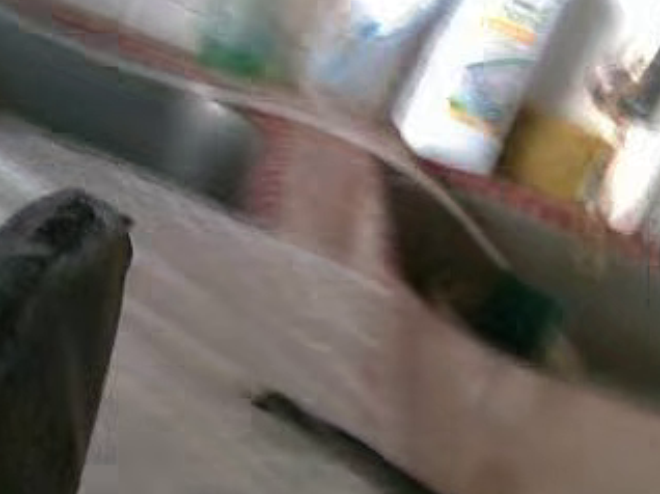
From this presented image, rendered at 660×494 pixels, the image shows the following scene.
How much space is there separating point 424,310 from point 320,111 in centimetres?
30.5

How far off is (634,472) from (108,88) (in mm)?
487

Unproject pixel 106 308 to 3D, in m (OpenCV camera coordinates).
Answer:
(-0.025, 0.007, 0.093)

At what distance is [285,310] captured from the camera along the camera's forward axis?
12.55 inches

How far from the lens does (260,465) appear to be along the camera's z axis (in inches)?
9.61

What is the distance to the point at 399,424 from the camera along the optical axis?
300 millimetres

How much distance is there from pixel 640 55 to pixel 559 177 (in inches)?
5.26

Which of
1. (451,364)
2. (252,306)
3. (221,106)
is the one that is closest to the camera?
(252,306)

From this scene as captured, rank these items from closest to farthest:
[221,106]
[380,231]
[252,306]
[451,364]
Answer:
1. [252,306]
2. [451,364]
3. [380,231]
4. [221,106]

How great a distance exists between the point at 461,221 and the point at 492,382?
1.055 feet

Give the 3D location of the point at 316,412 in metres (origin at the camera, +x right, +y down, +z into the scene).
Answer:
(-0.005, 0.054, 0.277)

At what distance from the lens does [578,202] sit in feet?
2.527

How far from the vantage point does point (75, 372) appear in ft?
0.276

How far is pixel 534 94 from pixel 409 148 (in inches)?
5.65

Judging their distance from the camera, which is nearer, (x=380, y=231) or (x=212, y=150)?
(x=380, y=231)

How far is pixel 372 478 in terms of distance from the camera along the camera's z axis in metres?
0.265

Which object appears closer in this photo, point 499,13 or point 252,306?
point 252,306

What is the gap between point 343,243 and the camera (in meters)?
0.464

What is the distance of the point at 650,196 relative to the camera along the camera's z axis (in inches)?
28.86

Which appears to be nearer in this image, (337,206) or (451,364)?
(451,364)

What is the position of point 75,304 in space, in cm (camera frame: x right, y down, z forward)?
(-2.5, 0.6, 8.2)

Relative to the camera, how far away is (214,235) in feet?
1.129

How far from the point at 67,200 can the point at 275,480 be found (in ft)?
0.551
